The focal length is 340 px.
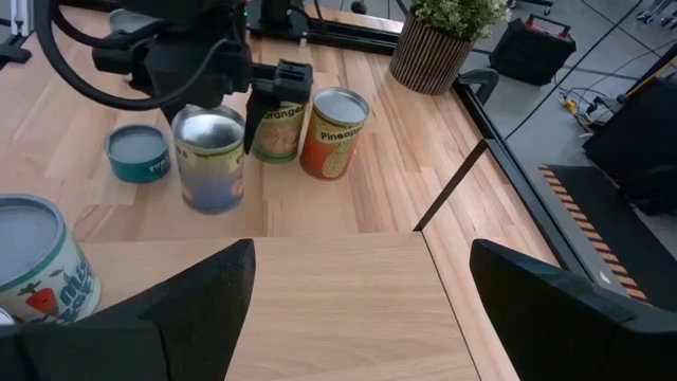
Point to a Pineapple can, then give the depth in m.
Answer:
(332,131), 0.401 m

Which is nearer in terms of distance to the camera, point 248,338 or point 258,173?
point 248,338

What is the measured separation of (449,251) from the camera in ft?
1.402

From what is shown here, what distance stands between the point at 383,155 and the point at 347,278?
247mm

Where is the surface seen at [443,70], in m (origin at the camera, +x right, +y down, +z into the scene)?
(0.197, -0.225, 0.624)

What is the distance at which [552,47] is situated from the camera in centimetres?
263.6

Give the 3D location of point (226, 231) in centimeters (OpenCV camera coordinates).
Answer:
(-11.8, 4.0, 37.2)

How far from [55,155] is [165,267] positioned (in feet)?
0.732

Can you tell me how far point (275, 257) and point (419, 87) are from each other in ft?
1.567

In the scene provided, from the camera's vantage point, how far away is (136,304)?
6.5 cm

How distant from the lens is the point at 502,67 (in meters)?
2.819

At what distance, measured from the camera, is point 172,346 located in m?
0.062

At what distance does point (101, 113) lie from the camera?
439 millimetres

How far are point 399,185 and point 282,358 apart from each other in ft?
0.947

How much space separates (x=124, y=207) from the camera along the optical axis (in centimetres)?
36.1

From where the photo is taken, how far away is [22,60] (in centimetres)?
46.2

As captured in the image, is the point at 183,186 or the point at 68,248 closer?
the point at 68,248

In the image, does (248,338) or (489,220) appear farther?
(489,220)
